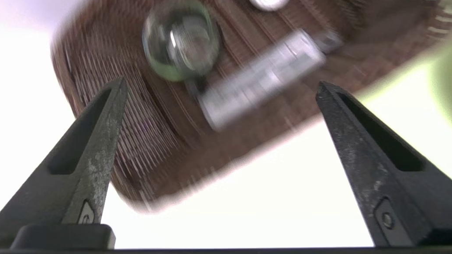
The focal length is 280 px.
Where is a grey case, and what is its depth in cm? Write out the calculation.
Location: (270, 70)
Edge pixels: (203, 115), (316, 43)
Size in pixels = √((316 − 203)² + (115 − 43)²) = 134 px
Real size ≈ 14.0 cm
Distance from the camera = focal length × real size ÷ size in pixels = 280 × 14.0 ÷ 134 = 29.3 cm
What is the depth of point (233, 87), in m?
0.309
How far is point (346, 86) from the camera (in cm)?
18.6
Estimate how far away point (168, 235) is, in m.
0.345
